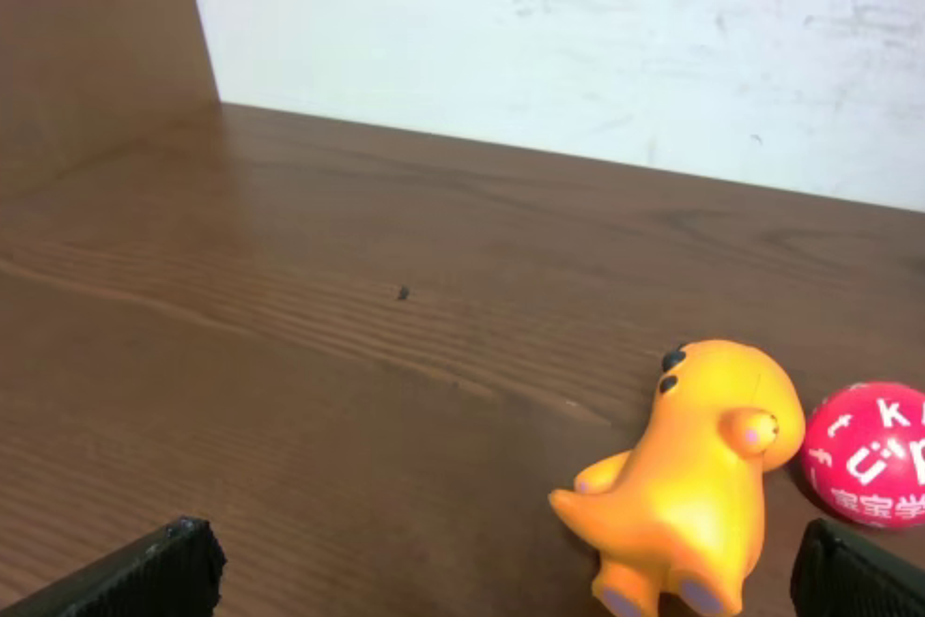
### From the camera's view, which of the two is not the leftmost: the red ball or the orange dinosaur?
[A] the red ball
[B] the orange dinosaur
A

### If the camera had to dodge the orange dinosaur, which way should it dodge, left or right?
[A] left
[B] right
A

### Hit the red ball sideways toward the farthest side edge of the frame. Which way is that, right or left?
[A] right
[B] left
B

